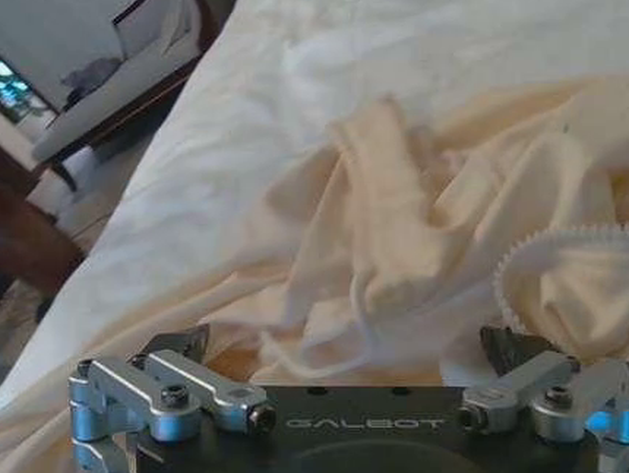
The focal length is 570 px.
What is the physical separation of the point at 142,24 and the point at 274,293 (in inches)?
152.44

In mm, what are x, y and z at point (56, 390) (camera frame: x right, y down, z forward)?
(-148, 88, 334)

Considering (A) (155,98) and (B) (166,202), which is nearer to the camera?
(B) (166,202)

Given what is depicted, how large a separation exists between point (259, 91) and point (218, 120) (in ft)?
0.209

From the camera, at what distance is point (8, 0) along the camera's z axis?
3.820 metres

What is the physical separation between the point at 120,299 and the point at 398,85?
1.055ft

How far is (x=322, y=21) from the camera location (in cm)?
73.5

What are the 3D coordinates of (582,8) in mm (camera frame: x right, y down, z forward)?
(199, -169, 412)

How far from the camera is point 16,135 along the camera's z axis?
5.160m

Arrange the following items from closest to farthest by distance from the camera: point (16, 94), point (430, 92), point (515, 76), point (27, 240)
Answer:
point (515, 76), point (430, 92), point (27, 240), point (16, 94)

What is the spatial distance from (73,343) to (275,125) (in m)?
0.301

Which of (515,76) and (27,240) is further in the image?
(27,240)

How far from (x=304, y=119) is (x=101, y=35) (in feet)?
12.610

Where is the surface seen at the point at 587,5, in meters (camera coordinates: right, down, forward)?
(0.202, -0.171, 0.411)

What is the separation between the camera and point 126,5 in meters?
3.725

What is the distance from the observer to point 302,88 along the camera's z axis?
641 mm

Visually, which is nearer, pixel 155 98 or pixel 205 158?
pixel 205 158

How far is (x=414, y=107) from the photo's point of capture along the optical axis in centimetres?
46.0

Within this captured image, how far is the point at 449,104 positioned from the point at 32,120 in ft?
19.942

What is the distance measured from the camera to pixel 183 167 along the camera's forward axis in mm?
688

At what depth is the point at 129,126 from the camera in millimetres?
4260

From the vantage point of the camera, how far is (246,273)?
326 mm

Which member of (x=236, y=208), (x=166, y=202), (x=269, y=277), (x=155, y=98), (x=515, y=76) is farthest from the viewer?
(x=155, y=98)
